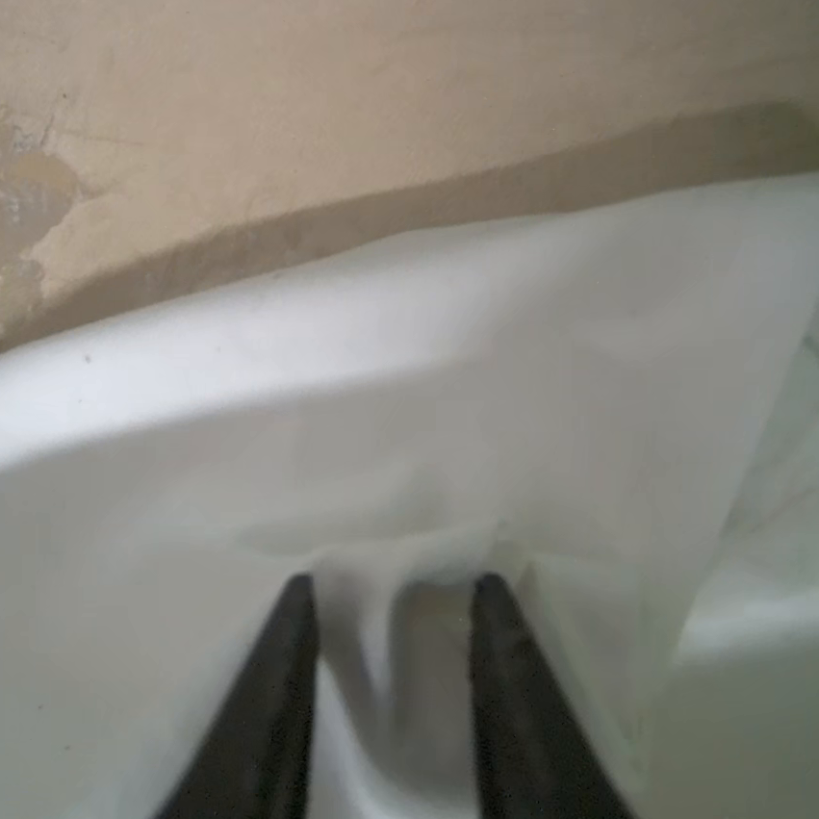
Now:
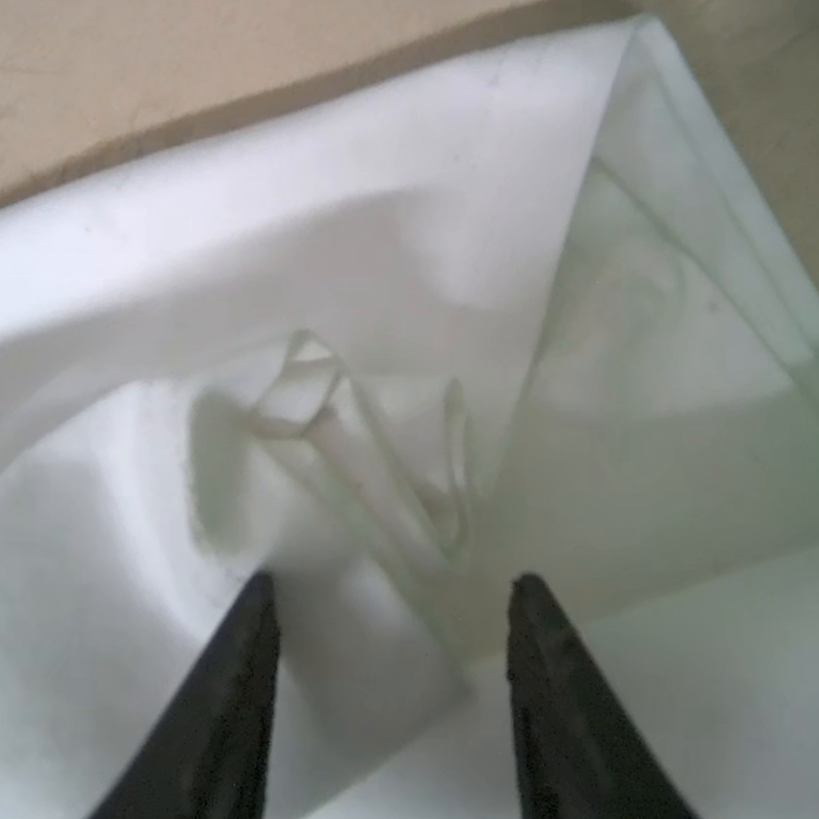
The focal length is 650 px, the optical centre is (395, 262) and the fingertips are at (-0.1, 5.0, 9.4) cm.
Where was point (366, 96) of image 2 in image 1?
[536, 228]
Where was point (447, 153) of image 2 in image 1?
[630, 307]
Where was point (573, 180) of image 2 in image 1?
[781, 360]
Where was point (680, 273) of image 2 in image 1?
out of view
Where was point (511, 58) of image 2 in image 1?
[707, 206]
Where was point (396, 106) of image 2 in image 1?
[572, 245]
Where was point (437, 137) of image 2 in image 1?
[619, 287]
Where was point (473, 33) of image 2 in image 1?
[637, 146]
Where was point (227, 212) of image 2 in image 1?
[375, 343]
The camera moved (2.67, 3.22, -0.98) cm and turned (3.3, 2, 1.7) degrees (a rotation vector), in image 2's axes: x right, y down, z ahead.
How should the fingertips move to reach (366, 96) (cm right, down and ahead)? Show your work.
Same point in image 1: (536, 228)
Lens distortion: small
With the camera's turn undone = (536, 228) rotated by (-3.3, -2, -1.7) degrees = (512, 262)
Parallax in y = 262 - 96 = 166 px
Pixels from centre = 262 - 262 = 0 px
Depth = (focal length * move down - pixels from centre * move ahead) / parallax = (650 * 3.22 - 0 * (-0.98)) / 166 = (2093 - 0) / 166 = 2093 / 166 = 12.6 cm
Right of the camera ~ -0.6 cm
Down from the camera ~ -3.0 cm
From the fingertips = (right, down, depth) - fingertips = (-0.6, -3.0, 12.6) - (-0.1, 5.0, 9.4) = (-0.5, -8.0, 3.2) cm
Between the fingers? no
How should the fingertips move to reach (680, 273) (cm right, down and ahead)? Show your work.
Same point in image 1: out of view, so can't triangulate
Depth ~ 12.8 cm
Right of the camera = (x - centre x) * depth / focal length = (680 - 395) * 12.8 / 650 = 5.6 cm
Down from the camera = (y - centre y) * depth / focal length = (273 - 262) * 12.8 / 650 = 0.2 cm
From the fingertips = (right, down, depth) - fingertips = (5.6, 0.2, 12.8) - (-0.1, 5.0, 9.4) = (5.7, -4.8, 3.4) cm
Between the fingers? no
